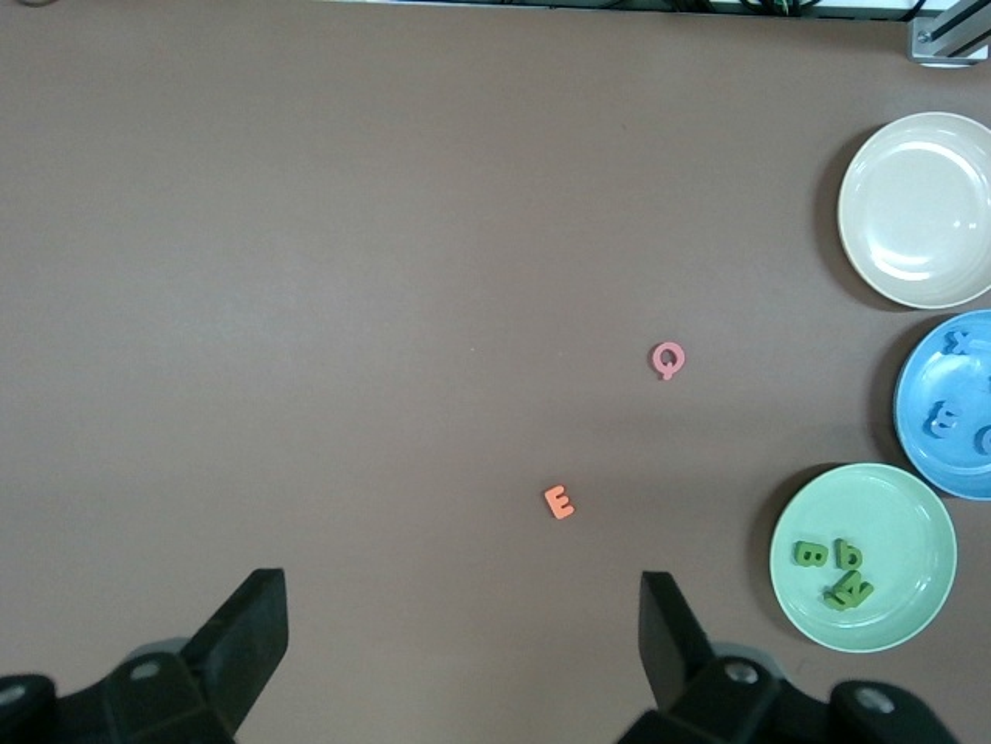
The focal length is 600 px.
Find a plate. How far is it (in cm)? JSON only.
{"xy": [875, 507], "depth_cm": 63.5}
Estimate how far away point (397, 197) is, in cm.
60.7
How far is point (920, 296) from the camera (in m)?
0.623
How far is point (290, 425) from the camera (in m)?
0.609
